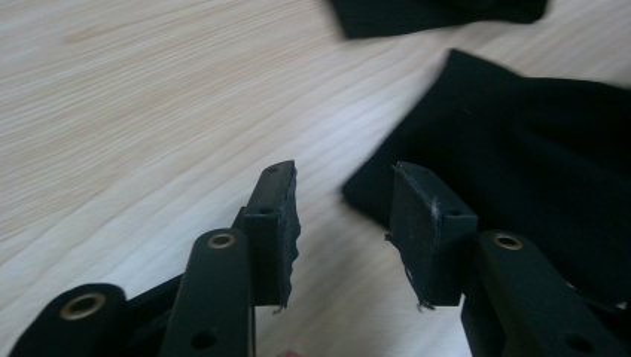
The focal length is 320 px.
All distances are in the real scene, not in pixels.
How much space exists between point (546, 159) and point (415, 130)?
2.19 inches

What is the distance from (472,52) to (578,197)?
92mm

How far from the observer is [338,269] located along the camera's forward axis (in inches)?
4.75

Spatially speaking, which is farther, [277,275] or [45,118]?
[45,118]

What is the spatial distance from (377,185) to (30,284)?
0.13 meters

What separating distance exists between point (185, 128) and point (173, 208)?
0.127ft

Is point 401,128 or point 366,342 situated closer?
point 366,342

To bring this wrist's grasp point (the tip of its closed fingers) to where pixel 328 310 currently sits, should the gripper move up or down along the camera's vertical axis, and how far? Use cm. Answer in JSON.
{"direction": "down", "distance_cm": 3.9}

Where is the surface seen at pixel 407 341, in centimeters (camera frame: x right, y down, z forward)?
(3.1, 5.6, 11.1)

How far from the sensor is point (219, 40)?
17.1 cm

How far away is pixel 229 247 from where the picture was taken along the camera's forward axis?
0.220ft

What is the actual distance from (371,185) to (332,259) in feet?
0.11

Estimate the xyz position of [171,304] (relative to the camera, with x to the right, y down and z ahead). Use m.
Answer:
(-0.028, 0.025, 0.063)

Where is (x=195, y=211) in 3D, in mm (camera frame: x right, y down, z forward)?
(-48, 13, 128)

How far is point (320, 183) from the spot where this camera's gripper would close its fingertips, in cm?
2.5

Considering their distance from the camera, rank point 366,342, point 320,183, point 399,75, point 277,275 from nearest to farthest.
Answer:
point 277,275 → point 366,342 → point 320,183 → point 399,75

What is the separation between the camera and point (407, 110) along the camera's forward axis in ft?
0.51

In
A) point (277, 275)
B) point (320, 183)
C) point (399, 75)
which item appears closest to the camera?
point (277, 275)

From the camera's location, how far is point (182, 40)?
6.68 inches

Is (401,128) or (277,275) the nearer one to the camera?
(277,275)

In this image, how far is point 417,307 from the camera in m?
0.12

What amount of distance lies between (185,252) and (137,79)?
0.09 m

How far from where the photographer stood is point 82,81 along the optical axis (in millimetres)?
155

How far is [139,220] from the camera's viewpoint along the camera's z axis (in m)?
0.12

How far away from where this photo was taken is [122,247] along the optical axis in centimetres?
12.1

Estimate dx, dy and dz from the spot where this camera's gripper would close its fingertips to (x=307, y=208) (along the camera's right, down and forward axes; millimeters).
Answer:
(-13, 5, 18)

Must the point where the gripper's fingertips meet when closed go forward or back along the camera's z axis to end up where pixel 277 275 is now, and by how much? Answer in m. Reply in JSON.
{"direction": "back", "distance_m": 0.039}
